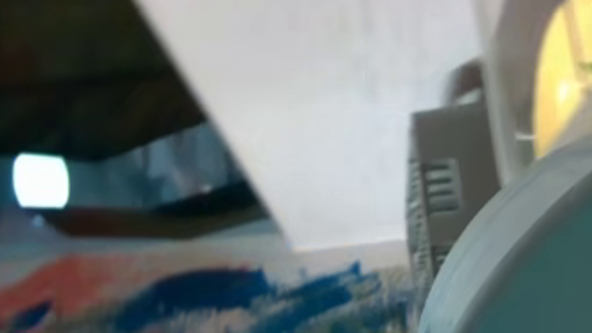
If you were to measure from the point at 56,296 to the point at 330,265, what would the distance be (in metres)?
0.615

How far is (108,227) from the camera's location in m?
1.428

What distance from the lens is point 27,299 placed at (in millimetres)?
1396

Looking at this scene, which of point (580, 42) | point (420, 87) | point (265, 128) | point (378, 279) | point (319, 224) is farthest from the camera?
point (378, 279)

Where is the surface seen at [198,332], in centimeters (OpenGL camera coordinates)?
(-20.7, -36.3, -130.1)

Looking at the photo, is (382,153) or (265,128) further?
(382,153)

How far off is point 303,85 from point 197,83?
0.123m

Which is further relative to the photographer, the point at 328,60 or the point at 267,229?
the point at 267,229

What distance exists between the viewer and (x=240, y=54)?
0.670 metres

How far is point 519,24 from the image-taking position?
0.503 meters

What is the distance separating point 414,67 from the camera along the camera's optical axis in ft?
2.272

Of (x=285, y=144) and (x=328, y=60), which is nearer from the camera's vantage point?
(x=328, y=60)

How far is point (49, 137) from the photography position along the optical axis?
127.0 centimetres

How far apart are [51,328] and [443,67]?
1.085 m

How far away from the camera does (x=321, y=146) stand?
2.878 feet

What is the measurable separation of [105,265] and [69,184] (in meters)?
0.198

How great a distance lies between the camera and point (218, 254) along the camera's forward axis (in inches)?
53.58

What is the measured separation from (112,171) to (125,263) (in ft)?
0.685

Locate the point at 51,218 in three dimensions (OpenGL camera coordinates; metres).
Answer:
(-0.561, -0.126, -1.469)

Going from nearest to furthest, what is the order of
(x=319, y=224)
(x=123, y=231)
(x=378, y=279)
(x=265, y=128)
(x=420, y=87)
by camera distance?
(x=420, y=87) → (x=265, y=128) → (x=319, y=224) → (x=378, y=279) → (x=123, y=231)

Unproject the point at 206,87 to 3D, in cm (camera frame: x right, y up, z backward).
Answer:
(-10.1, 9.1, -72.6)

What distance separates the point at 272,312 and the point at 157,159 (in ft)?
1.406

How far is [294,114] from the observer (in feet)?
2.599
